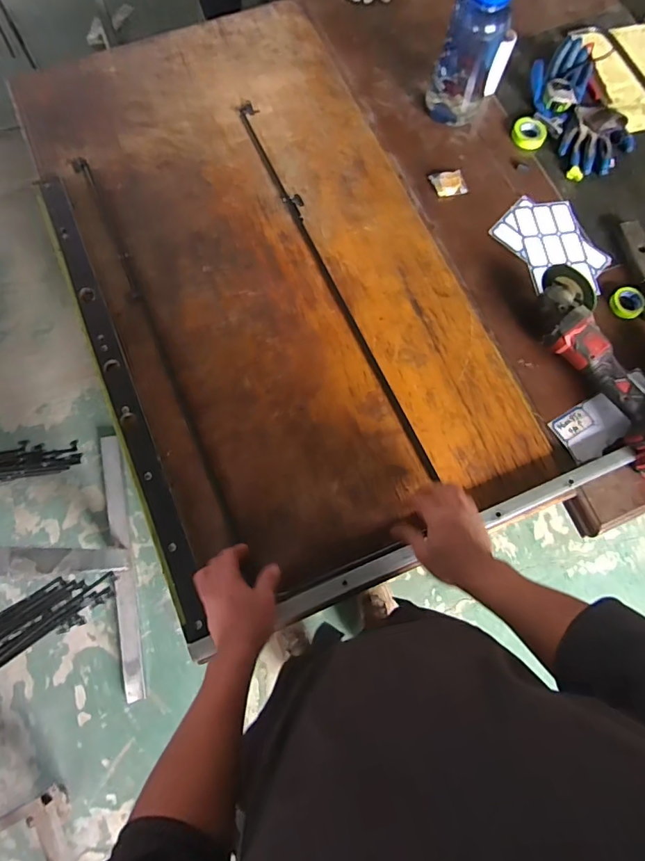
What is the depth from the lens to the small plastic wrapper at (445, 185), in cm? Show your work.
Edge pixels: (430, 184), (466, 184)
Physical size across the view ≈ 6.9 cm
Apparent size = 466 − 430 = 36 px
Focal length ≈ 470 px
Depth = focal length × physical size / apparent size = 470 × 6.9 / 36 = 90.1 cm
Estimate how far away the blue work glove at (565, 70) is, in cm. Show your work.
Edge pixels: (565, 37), (565, 111)
Physical size across the view ≈ 15.0 cm
Apparent size = 111 − 37 = 74 px
Depth = focal length × physical size / apparent size = 470 × 15.0 / 74 = 95.3 cm
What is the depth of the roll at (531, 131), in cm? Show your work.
Edge pixels: (510, 134), (547, 134)
Physical size across the view ≈ 7.5 cm
Apparent size = 547 − 510 = 37 px
Depth = focal length × physical size / apparent size = 470 × 7.5 / 37 = 95.3 cm
